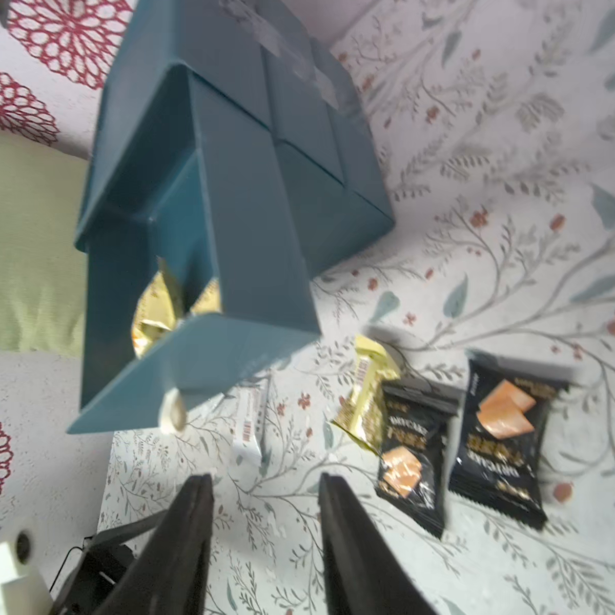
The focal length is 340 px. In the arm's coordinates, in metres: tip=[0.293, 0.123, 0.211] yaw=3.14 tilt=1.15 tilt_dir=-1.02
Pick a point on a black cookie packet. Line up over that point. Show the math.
Black cookie packet: at (509, 398)
Where the gripper would land: (506, 484)
Offset right in the picture ≈ 0.014 m
Offset up in the picture ≈ 0.044 m
Picture right, in the arm's axes = (cos(yaw), sin(yaw)) = (cos(3.14), sin(3.14)) = (-1.000, 0.002)
Picture up, in the arm's axes = (-sin(yaw), cos(yaw)) = (-0.002, -1.000)
Move = offset right × picture right + offset up × picture up = 0.014 × (-1.000, 0.002) + 0.044 × (-0.002, -1.000) = (-0.014, -0.044) m
New position = tip + move = (0.293, 0.123) + (-0.014, -0.044) = (0.279, 0.079) m
Distance to move = √((-0.014)² + (-0.044)²) = 0.046 m
Lined up before moving (within 0.02 m)? 0.046 ≥ 0.02, so no
